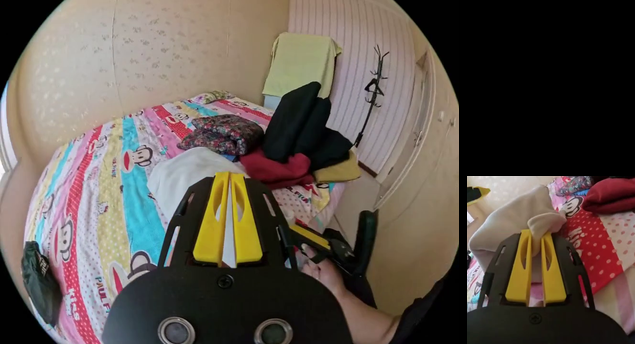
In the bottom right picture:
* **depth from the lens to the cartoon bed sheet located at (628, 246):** 0.14 metres
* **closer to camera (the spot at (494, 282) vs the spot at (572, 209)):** The spot at (494, 282)
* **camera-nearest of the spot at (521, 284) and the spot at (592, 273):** The spot at (521, 284)
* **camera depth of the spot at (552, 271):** 0.08 metres
